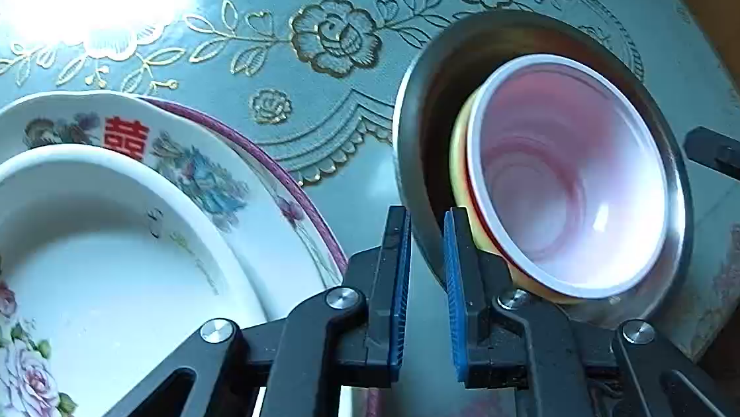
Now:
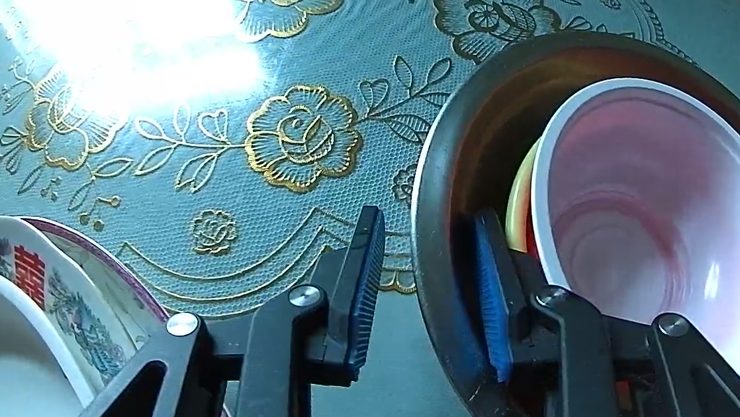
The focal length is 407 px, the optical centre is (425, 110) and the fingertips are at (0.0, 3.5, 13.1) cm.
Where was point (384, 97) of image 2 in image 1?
[395, 13]
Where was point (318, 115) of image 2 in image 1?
[347, 21]
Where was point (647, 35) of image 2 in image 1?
out of view
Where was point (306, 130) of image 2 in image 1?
[338, 31]
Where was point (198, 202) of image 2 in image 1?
[254, 83]
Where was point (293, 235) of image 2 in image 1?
[336, 108]
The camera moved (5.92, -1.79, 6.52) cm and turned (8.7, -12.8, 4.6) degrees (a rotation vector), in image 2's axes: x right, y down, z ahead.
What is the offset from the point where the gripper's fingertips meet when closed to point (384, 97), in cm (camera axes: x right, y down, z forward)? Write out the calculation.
Match in image 1: (395, 13)
Lens distortion: small
With the camera's turn undone = (395, 13) rotated by (-8.7, 12.8, -4.6) degrees = (481, 75)
Parallax in x = 481 - 384 = 97 px
Pixels from centre = 481 - 425 = 56 px
Depth = (focal length × move right - pixels from centre × move ahead) / parallax = (407 × 5.92 - 56 × 6.52) / 97 = (2409.44 - 365.12) / 97 = 2044.32 / 97 = 21.1 cm
Right of the camera = (x - centre x) × depth / focal length = (384 - 425) × 21.1 / 407 = -2.1 cm
Down from the camera = (y - centre y) × depth / focal length = (97 - 110) × 21.1 / 407 = -0.7 cm
From the fingertips = (right, down, depth) - fingertips = (-2.1, -0.7, 21.1) - (0.0, 3.5, 13.1) = (-2.1, -4.2, 8.0) cm
Between the fingers? no
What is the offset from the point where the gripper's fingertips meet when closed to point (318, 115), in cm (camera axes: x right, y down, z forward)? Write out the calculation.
Match in image 1: (347, 21)
Lens distortion: small
With the camera's turn undone = (347, 21) rotated by (-8.7, 12.8, -4.6) degrees = (435, 88)
Parallax in x = 435 - 318 = 117 px
Pixels from centre = 435 - 425 = 10 px
Depth = (focal length × move right - pixels from centre × move ahead) / parallax = (407 × 5.92 - 10 × 6.52) / 117 = (2409.44 - 65.2) / 117 = 2344.24 / 117 = 20.0 cm
Right of the camera = (x - centre x) × depth / focal length = (318 - 425) × 20.0 / 407 = -5.3 cm
Down from the camera = (y - centre y) × depth / focal length = (115 - 110) × 20.0 / 407 = 0.2 cm
From the fingertips = (right, down, depth) - fingertips = (-5.3, 0.2, 20.0) - (0.0, 3.5, 13.1) = (-5.3, -3.3, 6.9) cm
Between the fingers? no
